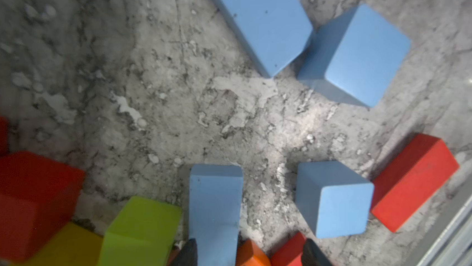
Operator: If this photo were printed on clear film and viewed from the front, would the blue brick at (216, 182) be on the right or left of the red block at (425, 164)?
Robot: left
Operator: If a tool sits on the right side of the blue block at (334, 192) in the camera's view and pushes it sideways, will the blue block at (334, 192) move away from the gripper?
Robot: no
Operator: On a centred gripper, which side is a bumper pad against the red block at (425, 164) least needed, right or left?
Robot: left
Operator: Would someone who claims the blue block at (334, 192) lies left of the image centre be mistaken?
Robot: yes
